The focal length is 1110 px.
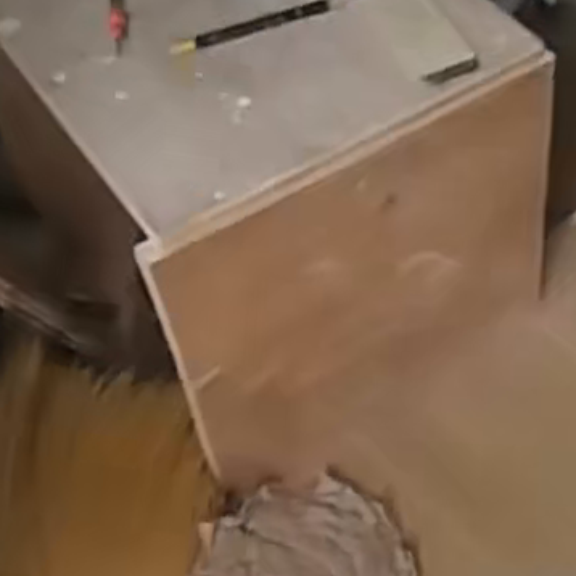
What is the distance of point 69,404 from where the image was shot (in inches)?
35.55

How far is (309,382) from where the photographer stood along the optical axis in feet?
2.911

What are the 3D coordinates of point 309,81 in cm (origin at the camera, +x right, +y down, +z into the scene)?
(1.5, -13.8, 75.7)

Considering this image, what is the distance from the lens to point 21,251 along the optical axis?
1214 millimetres

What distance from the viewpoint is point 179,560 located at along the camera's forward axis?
85.8 cm

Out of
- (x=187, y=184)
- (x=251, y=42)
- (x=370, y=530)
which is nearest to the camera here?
(x=187, y=184)

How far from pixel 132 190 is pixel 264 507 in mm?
313

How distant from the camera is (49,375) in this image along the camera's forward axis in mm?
909

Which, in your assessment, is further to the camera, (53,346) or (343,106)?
(53,346)

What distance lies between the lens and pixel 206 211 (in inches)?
27.42

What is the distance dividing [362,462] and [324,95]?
12.90 inches

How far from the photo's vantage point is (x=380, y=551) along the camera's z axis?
0.871 meters

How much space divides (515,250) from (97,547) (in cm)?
41.0

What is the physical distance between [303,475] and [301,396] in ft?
0.260

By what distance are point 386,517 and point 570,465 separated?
155 mm

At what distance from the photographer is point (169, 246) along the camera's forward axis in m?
0.702

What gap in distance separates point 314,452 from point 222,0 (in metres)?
0.371

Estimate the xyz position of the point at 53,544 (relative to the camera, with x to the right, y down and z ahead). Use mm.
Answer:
(-178, 196, 842)

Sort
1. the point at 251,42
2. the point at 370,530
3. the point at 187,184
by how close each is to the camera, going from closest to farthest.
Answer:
1. the point at 187,184
2. the point at 251,42
3. the point at 370,530

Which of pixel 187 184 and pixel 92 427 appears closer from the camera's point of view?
pixel 187 184

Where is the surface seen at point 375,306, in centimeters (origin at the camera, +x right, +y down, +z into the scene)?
(6.9, 1.5, 87.2)

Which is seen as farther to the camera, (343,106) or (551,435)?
(551,435)

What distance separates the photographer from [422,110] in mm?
728
